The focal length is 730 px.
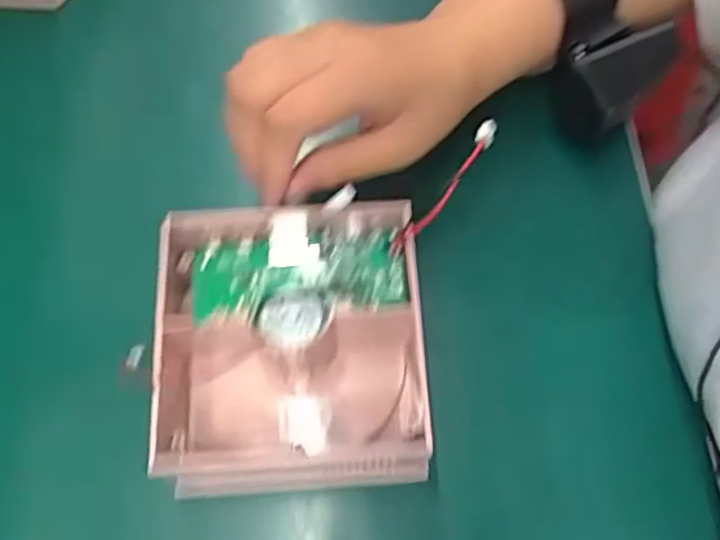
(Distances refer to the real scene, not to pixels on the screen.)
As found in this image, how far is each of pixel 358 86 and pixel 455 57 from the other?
0.05 m

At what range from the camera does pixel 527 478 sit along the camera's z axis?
303mm

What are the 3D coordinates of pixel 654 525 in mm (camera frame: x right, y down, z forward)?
(117, 102, 290)

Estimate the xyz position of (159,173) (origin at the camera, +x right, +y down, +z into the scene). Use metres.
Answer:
(-0.221, -0.107, 0.800)

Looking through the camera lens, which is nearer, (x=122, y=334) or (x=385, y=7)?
(x=385, y=7)

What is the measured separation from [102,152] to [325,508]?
574mm

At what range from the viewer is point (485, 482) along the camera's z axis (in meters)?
0.30

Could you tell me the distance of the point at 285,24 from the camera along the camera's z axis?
23.16 inches

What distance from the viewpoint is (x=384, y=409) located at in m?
0.30

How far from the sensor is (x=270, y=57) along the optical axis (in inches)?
11.51

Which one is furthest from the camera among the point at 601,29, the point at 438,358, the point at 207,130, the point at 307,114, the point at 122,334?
the point at 122,334

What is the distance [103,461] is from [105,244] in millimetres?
279

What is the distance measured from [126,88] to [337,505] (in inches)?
21.44

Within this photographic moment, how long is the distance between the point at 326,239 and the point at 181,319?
0.227 ft

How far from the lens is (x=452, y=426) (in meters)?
0.31

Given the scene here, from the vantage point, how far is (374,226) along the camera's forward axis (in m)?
0.31

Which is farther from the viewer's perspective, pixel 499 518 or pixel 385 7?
pixel 385 7

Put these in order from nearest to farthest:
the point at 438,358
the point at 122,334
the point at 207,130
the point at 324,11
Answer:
the point at 438,358 < the point at 324,11 < the point at 207,130 < the point at 122,334

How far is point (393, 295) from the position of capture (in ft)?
0.97

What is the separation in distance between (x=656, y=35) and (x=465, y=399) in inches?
7.92

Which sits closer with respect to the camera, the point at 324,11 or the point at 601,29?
the point at 601,29

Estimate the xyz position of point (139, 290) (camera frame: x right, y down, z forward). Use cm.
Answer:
(-26.5, 2.4, 87.3)

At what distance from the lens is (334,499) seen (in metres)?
0.30
